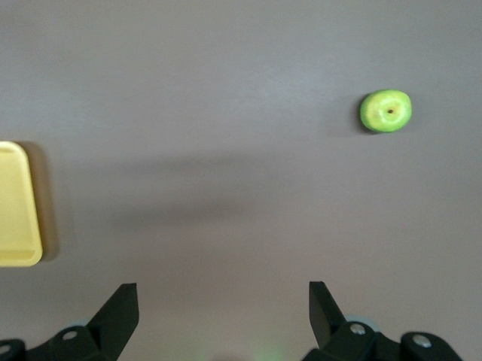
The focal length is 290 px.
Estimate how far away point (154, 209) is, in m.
0.61
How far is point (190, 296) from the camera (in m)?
0.65
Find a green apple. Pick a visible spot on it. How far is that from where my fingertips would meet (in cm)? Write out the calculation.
Where the fingertips would meet: at (223, 287), depth ≈ 16.4 cm
Green apple: at (385, 110), depth ≈ 50.0 cm
Ahead = object depth - fingertip depth = 50.0 - 16.4 = 33.6 cm
Right of the fingertips ≈ 25.8 cm
Down from the fingertips ≈ -18.2 cm
Total distance = √(ahead² + right² + down²) = √(33.6² + 25.8² + (-18.2)²) = 46.1 cm
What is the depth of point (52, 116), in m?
0.58
